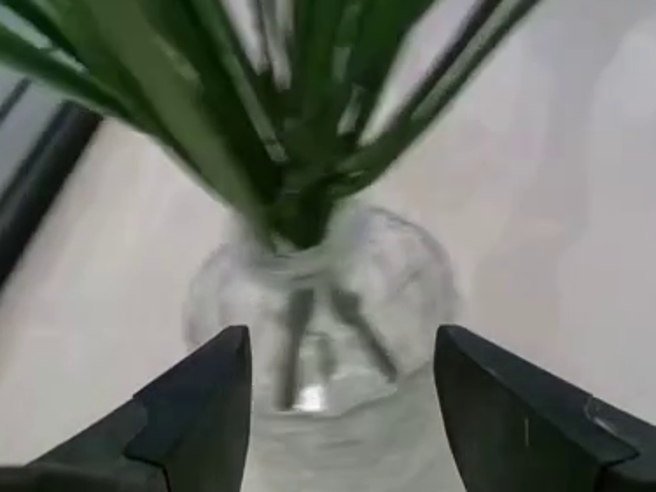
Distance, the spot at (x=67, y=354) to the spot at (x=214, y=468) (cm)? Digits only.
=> 18.2
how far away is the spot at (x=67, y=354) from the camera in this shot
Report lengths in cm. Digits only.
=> 23.1
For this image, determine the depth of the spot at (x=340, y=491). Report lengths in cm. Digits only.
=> 17.9
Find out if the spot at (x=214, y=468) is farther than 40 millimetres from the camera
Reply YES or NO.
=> YES
